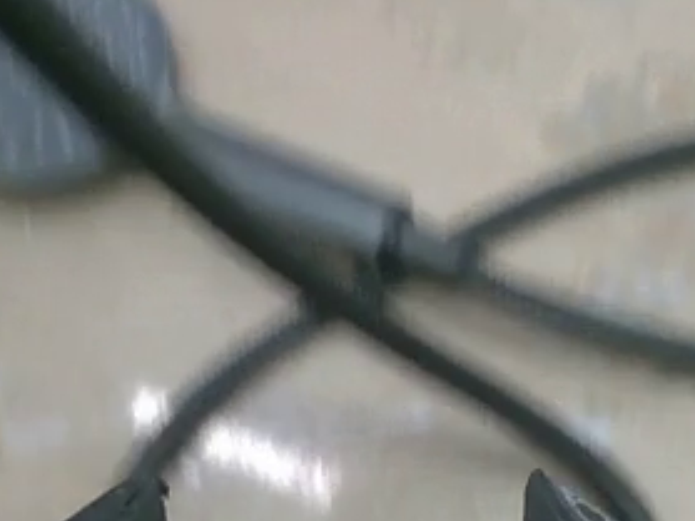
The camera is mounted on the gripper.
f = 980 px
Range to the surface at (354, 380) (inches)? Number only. 15.7
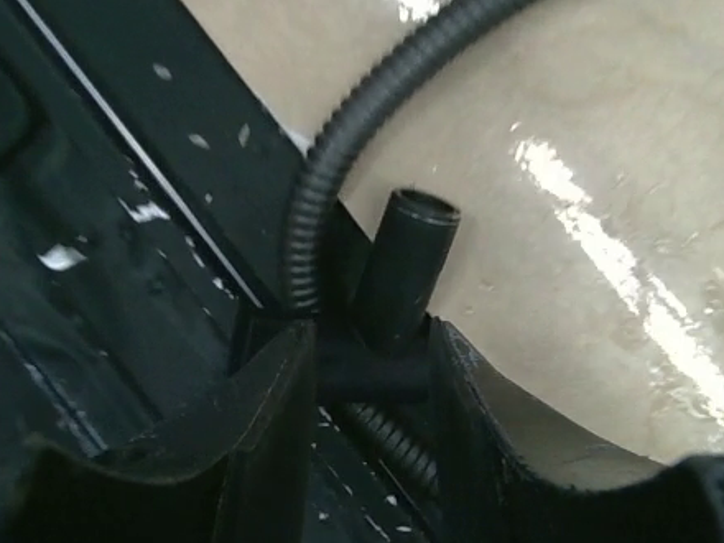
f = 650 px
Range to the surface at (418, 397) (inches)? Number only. 7.1
